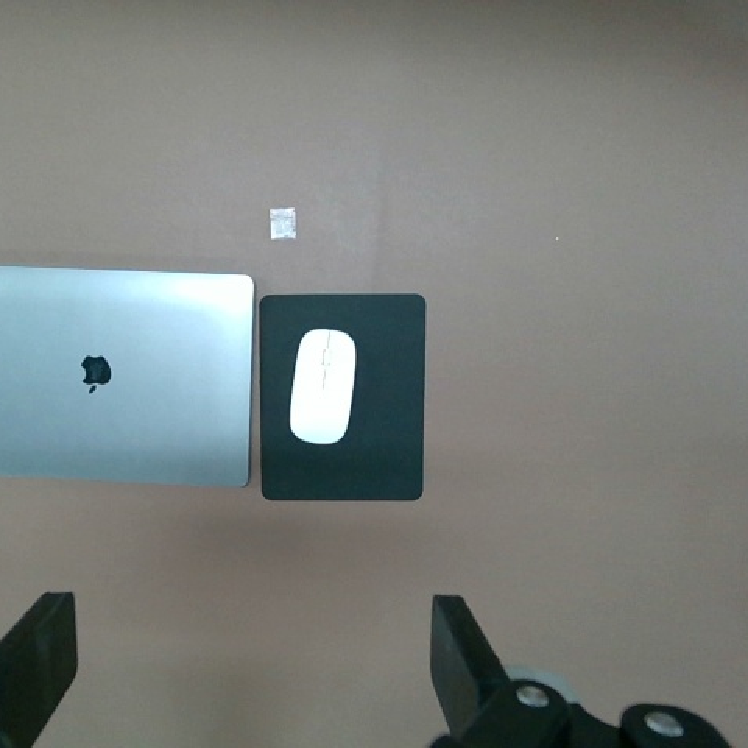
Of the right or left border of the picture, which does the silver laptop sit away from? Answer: right
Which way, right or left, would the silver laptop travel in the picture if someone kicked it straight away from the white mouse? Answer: left
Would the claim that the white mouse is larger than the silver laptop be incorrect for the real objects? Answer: yes
